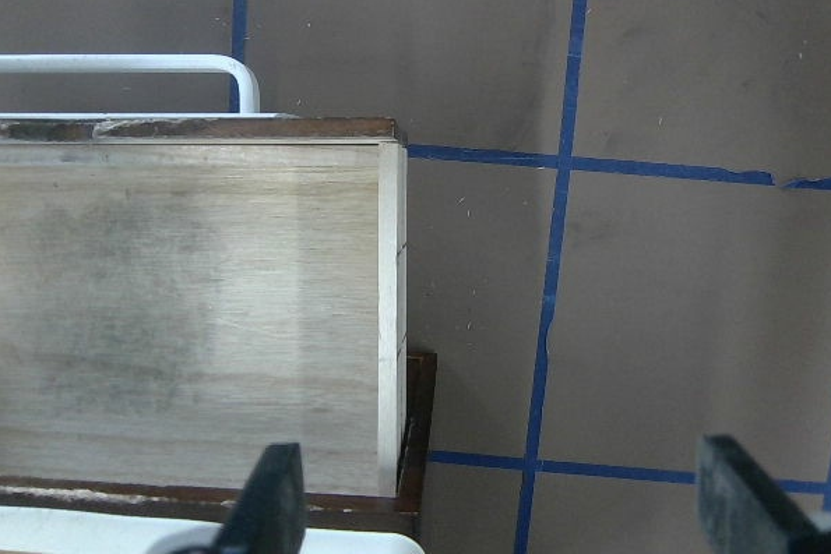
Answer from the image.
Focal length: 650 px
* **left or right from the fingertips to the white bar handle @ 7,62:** left
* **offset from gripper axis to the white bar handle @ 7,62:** 23.4cm to the left / 12.0cm up
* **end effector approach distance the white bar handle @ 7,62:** 17.4cm
